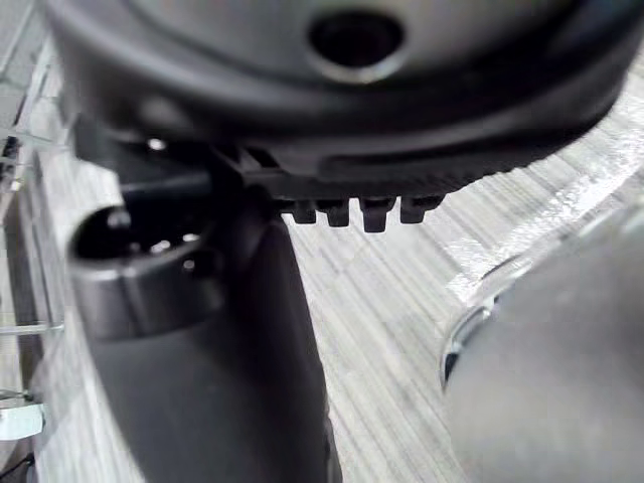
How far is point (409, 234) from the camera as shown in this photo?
69.0 centimetres

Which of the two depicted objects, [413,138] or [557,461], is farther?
[557,461]

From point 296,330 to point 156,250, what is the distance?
3.4 centimetres

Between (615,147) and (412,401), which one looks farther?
(412,401)

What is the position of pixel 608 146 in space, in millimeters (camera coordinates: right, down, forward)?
(499, -183, 536)

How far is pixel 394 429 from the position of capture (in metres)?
0.704

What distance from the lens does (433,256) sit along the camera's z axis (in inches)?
26.13

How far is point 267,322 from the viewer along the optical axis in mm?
58

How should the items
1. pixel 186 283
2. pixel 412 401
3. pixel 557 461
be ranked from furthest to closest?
pixel 412 401 > pixel 557 461 > pixel 186 283

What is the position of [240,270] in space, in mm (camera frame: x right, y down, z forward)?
(-15, 4, 53)

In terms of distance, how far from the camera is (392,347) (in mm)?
708

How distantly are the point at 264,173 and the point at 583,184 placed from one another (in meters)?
0.685

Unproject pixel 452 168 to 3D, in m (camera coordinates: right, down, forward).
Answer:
(0.024, -0.016, 0.060)

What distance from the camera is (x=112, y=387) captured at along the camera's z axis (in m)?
0.051

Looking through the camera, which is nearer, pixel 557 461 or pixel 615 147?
pixel 557 461

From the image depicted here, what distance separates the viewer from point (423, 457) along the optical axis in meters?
0.671

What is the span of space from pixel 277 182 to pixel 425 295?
656 mm

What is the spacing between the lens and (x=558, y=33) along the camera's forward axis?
4.1cm

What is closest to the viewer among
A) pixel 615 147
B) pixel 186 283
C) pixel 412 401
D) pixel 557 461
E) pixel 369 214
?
pixel 186 283

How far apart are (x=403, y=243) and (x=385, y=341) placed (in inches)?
9.27

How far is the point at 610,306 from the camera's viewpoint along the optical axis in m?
0.178

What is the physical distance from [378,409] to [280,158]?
2.585 feet

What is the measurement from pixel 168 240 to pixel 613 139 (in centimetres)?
74.4
